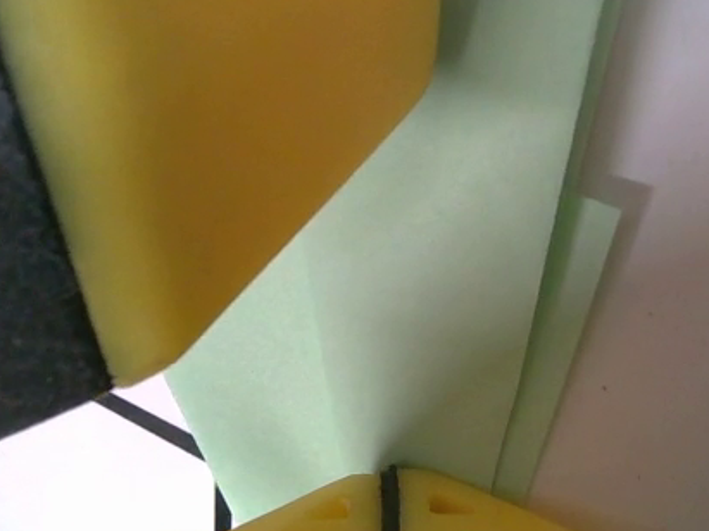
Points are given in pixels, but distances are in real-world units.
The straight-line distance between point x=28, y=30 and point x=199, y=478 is four inches.
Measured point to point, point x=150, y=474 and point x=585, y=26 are four inches apart.
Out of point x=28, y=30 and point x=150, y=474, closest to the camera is point x=28, y=30.
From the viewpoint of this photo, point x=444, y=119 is three inches away.
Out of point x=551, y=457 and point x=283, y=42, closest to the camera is point x=283, y=42.
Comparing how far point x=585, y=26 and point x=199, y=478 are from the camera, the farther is point x=199, y=478.
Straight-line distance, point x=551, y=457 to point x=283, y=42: two inches.
